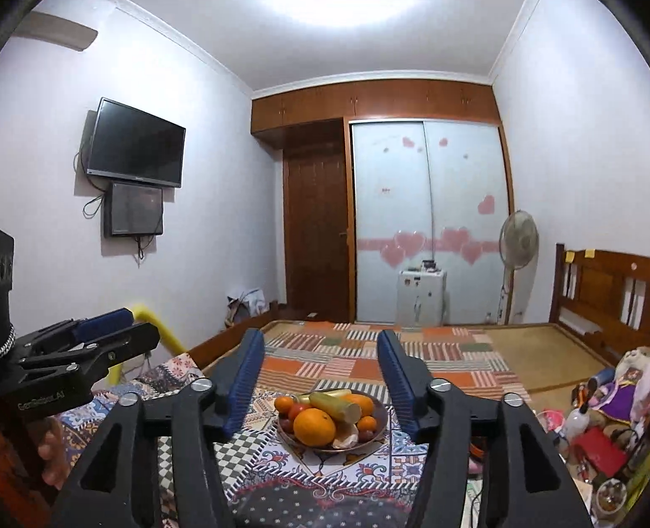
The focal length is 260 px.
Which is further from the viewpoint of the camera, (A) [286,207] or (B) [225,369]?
(A) [286,207]

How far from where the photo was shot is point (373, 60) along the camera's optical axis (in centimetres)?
183.9

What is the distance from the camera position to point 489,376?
0.798 meters

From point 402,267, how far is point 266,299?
1563mm

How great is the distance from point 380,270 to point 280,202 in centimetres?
156.5

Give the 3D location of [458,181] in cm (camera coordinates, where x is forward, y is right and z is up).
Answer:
(202.8, 119.9, 74.5)

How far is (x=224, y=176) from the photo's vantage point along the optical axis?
209.6cm

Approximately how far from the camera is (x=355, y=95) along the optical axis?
215.1cm

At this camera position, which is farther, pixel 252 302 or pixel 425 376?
pixel 252 302

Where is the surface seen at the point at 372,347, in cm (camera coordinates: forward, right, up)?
(119.7, 23.0, -40.3)

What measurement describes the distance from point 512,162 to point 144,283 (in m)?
3.036

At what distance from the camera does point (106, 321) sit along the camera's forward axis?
154 mm

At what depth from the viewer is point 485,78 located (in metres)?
1.745

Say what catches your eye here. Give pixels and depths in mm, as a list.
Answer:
- bowl (379, 430): 357 mm
- large orange (315, 427): 326 mm

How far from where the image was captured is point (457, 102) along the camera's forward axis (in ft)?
6.261

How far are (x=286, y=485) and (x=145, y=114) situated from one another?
1.762m

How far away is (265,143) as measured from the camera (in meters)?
2.802

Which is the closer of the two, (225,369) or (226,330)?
(225,369)
